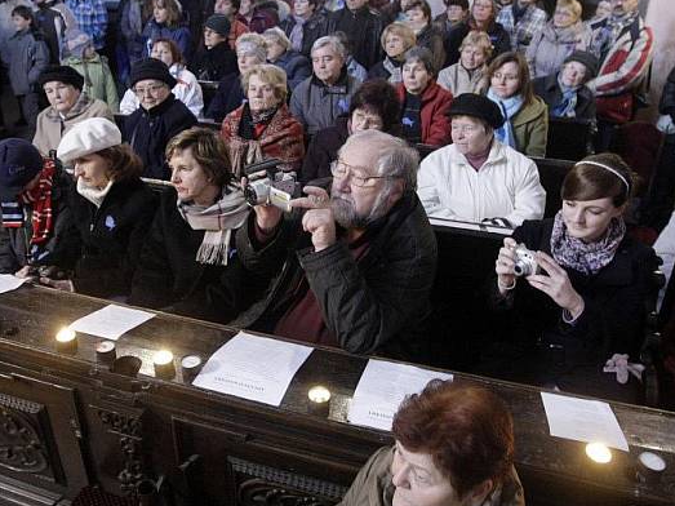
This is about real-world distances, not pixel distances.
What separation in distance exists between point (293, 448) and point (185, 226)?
124 cm

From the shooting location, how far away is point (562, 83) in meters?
5.10

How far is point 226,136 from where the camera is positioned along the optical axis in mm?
3979

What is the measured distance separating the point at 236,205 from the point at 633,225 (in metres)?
2.48

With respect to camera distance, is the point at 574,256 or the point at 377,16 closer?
the point at 574,256

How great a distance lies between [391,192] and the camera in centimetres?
202

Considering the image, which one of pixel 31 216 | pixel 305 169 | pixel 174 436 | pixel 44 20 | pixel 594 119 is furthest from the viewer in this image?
pixel 44 20

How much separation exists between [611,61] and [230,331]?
5357mm

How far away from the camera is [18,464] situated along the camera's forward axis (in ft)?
6.93

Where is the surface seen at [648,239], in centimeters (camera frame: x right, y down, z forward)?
(195, -9, 395)

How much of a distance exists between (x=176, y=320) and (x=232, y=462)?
492 millimetres

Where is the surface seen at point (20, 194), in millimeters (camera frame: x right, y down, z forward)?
(-1513, -279, 2719)

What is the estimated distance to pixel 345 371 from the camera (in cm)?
174

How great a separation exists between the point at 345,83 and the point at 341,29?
2.72 meters

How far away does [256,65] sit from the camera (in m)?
4.35

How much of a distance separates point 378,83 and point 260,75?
2.72ft

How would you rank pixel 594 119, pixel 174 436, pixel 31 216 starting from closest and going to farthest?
pixel 174 436, pixel 31 216, pixel 594 119

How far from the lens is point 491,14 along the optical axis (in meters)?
6.45

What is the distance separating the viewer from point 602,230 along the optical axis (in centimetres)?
231

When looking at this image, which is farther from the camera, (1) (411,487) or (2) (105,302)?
(2) (105,302)

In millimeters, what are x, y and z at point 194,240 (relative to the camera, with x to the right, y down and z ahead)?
(-623, -54, 2543)

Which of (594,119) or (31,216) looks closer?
(31,216)

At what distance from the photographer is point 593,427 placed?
5.16 feet
